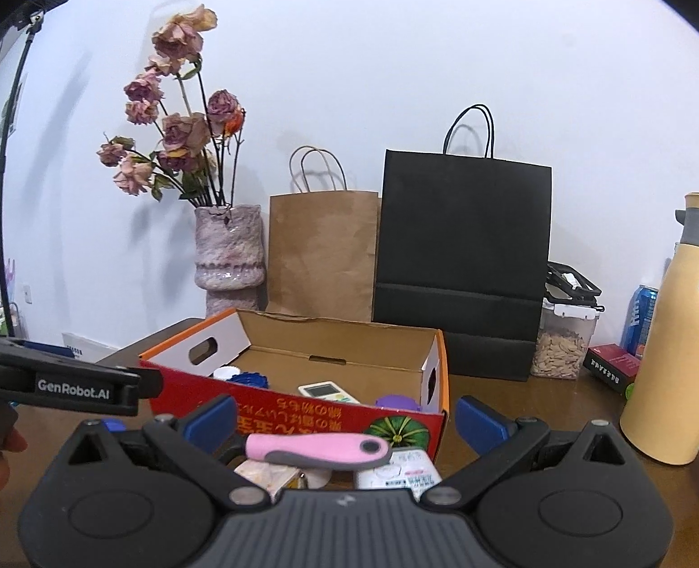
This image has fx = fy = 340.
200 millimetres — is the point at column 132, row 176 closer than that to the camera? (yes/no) no
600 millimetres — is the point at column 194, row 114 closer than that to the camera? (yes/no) yes
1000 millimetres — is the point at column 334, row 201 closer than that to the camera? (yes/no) yes
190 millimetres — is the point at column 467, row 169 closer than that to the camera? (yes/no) no
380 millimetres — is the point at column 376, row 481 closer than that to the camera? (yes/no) yes
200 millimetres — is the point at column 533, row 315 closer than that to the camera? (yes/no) no
